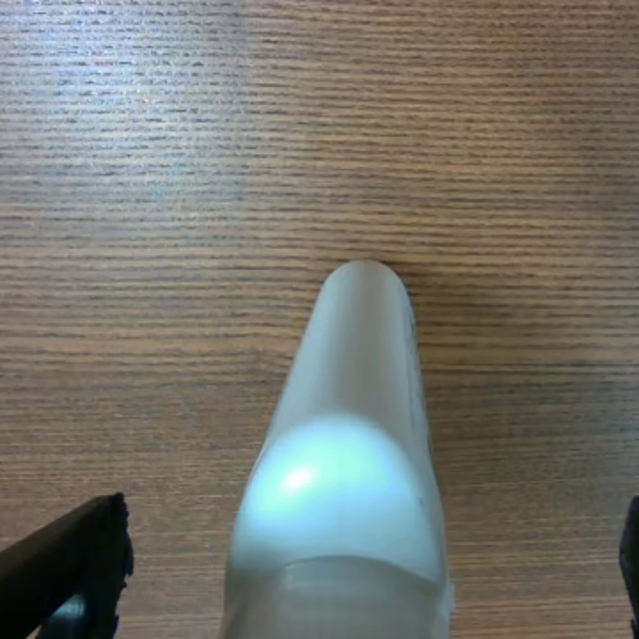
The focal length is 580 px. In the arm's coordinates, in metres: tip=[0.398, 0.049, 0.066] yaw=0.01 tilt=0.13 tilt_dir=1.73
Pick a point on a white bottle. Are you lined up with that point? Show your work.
White bottle: at (336, 574)
Going straight down, the gripper lands at: (381, 350)
Offset right in the image ≈ -0.004 m
Offset up in the image ≈ 0.011 m (measured parallel to the ground, though from here the point appears below the landing spot)
Image right, in the arm's axes = (cos(yaw), sin(yaw)) = (cos(0.01), sin(0.01)) = (1.000, 0.010)
Image up, in the arm's axes = (-sin(yaw), cos(yaw)) = (-0.010, 1.000)
Move = offset right · image right + offset up · image up = -0.004 · (1.000, 0.010) + 0.011 · (-0.010, 1.000) = (-0.004, 0.011) m
New position = tip + move = (0.398, 0.049) + (-0.004, 0.011) = (0.394, 0.060) m
Length of the move = √((-0.004)² + 0.011²) = 0.012 m
Lined up (within 0.02 m)? 0.012 < 0.02, so yes
